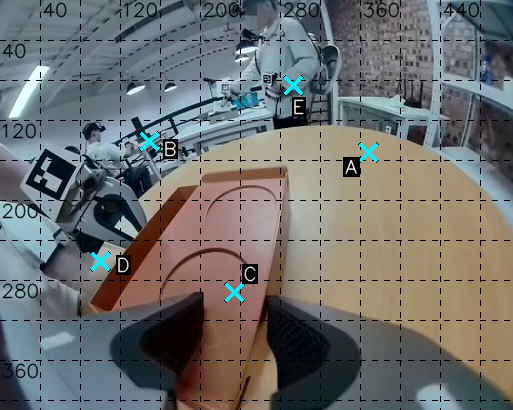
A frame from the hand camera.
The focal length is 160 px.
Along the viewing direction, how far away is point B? It's roughly 219.0 cm from the lens.
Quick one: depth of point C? About 9.9 cm.
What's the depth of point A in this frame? Roughly 40.5 cm from the viewpoint.
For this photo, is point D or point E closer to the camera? That would be point D.
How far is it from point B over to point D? ~263.9 cm
